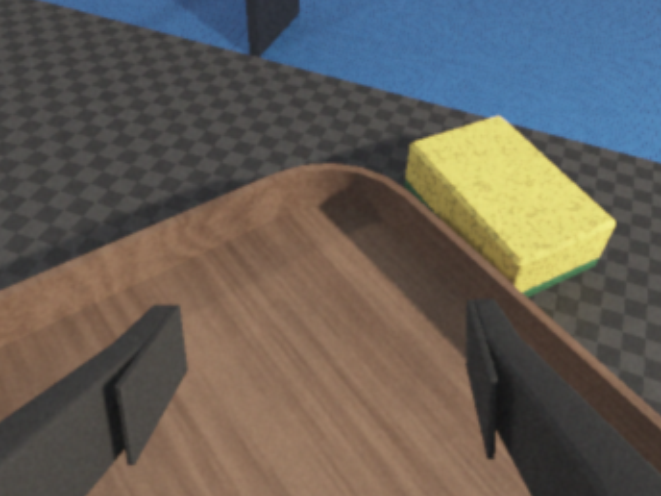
<question>Tell me the distance from the camera to the spot at pixel column 279, row 323.</question>
<answer>Around 27.4 cm.</answer>
<question>Can you tell how far the spot at pixel column 168, row 148 is from the camera?</question>
<answer>Around 35.1 cm.</answer>
<question>Could you estimate how far the tray at column 293, row 381 is from the camera?</question>
<answer>Around 25.7 cm.</answer>
<question>Work out how far the sponge at column 508, row 204 is from the camera's viewpoint.</question>
<answer>Around 28.6 cm.</answer>
